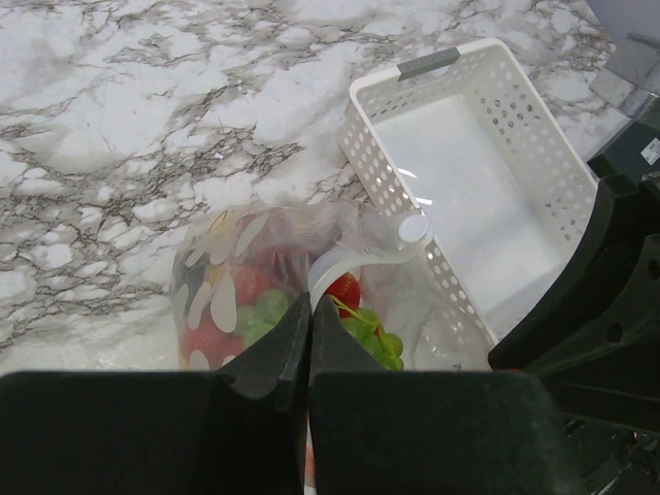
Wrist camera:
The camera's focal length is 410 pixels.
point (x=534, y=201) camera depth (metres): 0.49
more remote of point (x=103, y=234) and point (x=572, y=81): point (x=572, y=81)
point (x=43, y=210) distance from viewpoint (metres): 0.36
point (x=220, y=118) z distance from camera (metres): 0.43
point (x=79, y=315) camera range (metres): 0.34
